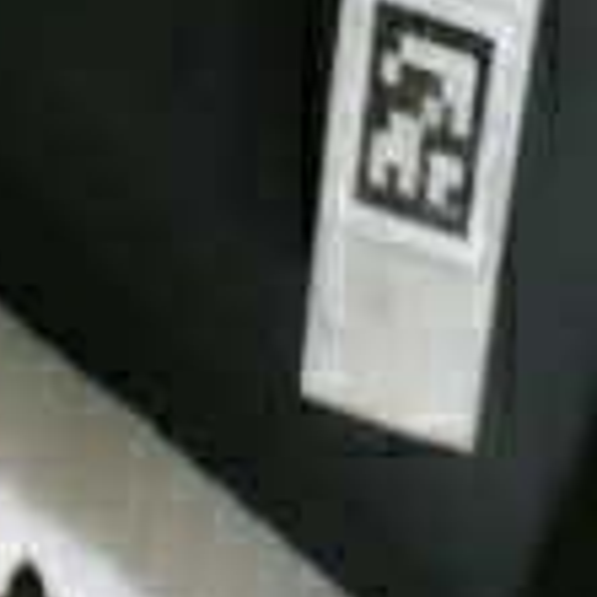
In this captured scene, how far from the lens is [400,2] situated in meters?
0.132

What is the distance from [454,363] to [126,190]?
0.070 metres

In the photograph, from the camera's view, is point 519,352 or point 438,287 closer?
point 438,287

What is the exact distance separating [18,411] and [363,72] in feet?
0.256

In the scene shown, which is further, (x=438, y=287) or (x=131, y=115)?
(x=131, y=115)

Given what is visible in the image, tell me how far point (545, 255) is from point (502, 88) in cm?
4.3

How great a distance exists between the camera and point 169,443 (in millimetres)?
184

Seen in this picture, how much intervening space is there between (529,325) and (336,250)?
0.053 m

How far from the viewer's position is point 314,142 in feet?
0.551

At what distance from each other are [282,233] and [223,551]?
3.8 cm

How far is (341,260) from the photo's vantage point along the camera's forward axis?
142mm

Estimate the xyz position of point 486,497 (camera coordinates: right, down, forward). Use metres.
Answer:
(0.040, 0.024, 0.182)

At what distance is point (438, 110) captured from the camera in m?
0.135

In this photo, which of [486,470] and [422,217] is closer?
[422,217]

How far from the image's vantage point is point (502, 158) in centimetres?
13.6

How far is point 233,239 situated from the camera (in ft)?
0.569

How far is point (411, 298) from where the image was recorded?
14.2 centimetres

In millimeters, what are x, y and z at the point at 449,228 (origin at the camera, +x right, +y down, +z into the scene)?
(25, -6, 139)

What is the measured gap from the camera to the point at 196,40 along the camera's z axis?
16.5 centimetres

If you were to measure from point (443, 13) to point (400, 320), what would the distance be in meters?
0.030

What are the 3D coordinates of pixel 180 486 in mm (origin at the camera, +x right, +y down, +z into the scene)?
(-24, 22, 179)
